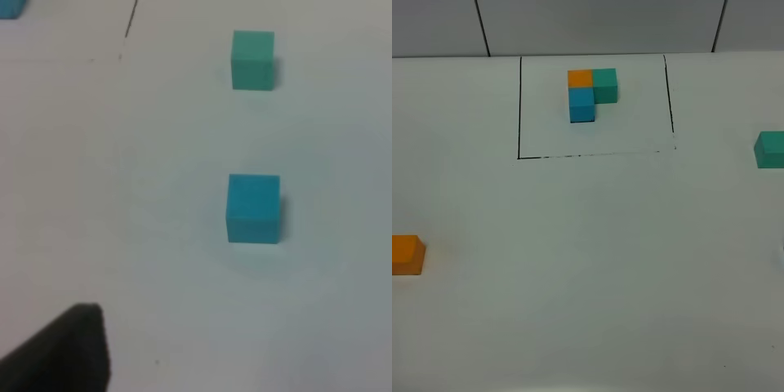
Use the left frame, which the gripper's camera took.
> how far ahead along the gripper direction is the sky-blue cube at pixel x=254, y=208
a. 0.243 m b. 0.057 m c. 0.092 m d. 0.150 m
a.
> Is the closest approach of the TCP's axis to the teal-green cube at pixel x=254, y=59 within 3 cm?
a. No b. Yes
b.
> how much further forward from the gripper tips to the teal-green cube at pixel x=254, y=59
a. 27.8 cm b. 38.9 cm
b.
